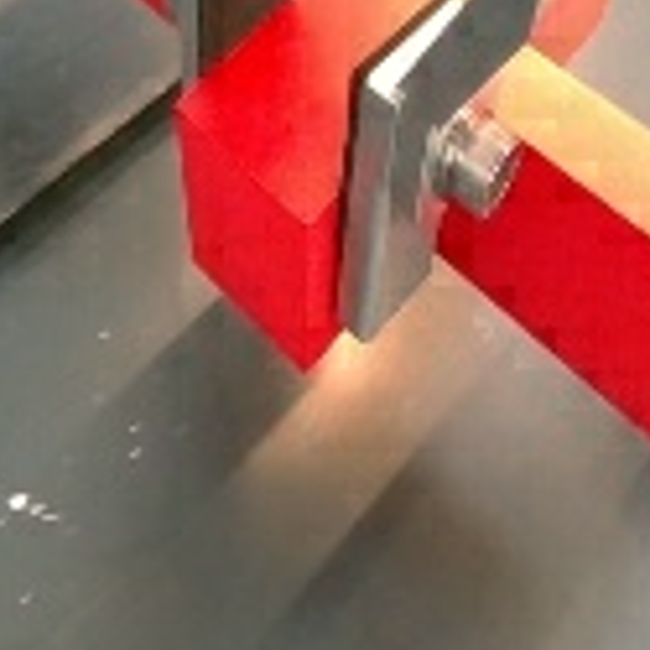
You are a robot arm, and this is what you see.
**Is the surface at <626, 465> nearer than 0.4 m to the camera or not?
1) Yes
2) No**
1

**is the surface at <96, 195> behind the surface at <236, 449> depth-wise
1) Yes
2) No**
1

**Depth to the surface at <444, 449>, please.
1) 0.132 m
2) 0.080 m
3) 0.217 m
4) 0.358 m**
3

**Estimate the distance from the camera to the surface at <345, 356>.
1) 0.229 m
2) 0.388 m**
1

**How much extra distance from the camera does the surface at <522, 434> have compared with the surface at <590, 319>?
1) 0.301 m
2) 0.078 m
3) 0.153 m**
2

